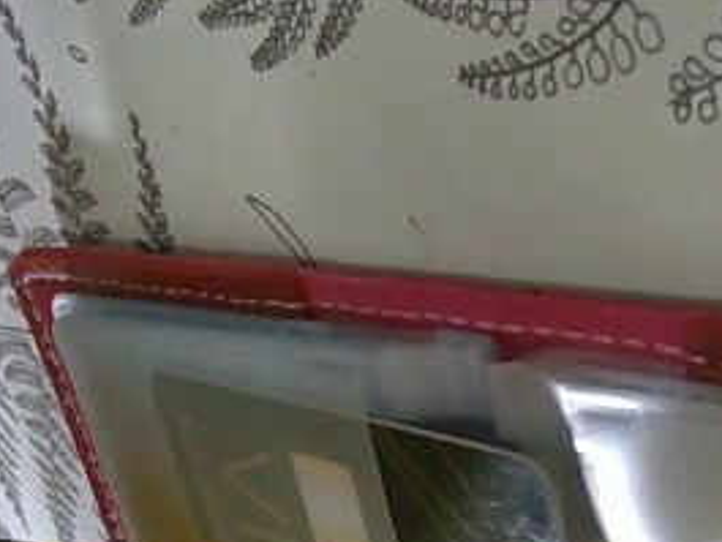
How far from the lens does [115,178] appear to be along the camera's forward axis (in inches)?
5.00

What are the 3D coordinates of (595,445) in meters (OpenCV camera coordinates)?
(0.017, 0.013, 0.075)

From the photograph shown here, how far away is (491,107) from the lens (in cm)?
7.9

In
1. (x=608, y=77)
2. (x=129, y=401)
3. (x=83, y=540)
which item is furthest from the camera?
(x=83, y=540)

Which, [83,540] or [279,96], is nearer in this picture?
[279,96]

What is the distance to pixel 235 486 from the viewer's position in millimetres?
113

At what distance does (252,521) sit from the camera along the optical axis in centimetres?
11.3

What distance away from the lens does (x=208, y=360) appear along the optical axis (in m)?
0.109

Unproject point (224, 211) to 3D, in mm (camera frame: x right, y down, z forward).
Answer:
(-13, -6, 113)

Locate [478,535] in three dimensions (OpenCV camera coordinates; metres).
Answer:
(0.010, 0.022, 0.087)

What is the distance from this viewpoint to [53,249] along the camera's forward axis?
0.479 ft

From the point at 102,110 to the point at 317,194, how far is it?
3.6cm

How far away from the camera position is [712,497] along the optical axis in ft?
0.228

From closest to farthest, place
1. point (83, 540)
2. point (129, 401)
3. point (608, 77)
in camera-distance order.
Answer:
point (608, 77)
point (129, 401)
point (83, 540)

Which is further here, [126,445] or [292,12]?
[126,445]

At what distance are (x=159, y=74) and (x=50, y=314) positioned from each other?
1.69 inches

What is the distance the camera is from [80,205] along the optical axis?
13.7cm

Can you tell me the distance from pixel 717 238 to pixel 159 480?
7.9 cm

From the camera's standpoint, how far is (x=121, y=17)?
0.372ft

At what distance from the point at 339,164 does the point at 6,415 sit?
11.6 cm

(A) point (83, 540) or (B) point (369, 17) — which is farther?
(A) point (83, 540)

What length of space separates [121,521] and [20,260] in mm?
40
